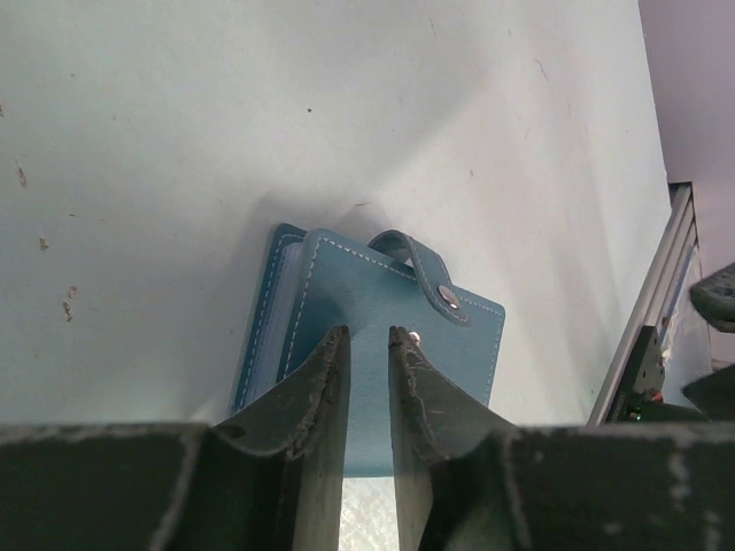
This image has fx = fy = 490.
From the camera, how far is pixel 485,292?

0.248 metres

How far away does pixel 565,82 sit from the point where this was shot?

0.308 metres

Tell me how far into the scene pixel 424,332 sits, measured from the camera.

0.177 metres

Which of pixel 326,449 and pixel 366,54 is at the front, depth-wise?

pixel 326,449

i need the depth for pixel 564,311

0.318 metres

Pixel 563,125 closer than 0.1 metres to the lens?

nope

